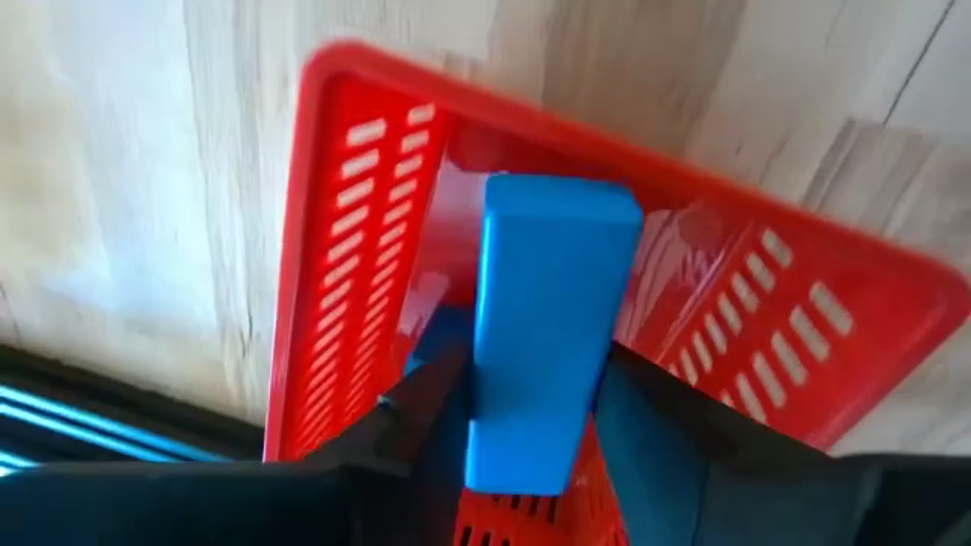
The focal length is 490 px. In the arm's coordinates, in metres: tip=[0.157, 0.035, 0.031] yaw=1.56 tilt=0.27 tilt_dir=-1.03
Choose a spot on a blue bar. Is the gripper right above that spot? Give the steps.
Blue bar: at (548, 317)
Where the gripper would land: (534, 363)
Gap right in the image ≈ 0.004 m
Gap up in the image ≈ 0.022 m
Image right, in the arm's axes = (cos(yaw), sin(yaw)) = (cos(1.56), sin(1.56)) = (0.011, 1.000)
Image up, in the arm's axes = (-sin(yaw), cos(yaw)) = (-1.000, 0.011)
Move = gap right × image right + gap up × image up = 0.004 × (0.011, 1.000) + 0.022 × (-1.000, 0.011) = (-0.022, 0.004) m
Target = tip + move = (0.157, 0.035) + (-0.022, 0.004) = (0.135, 0.039) m
Distance to move = √((-0.022)² + 0.004²) = 0.022 m
Lined up (within 0.02 m)? 0.022 ≥ 0.02, so no
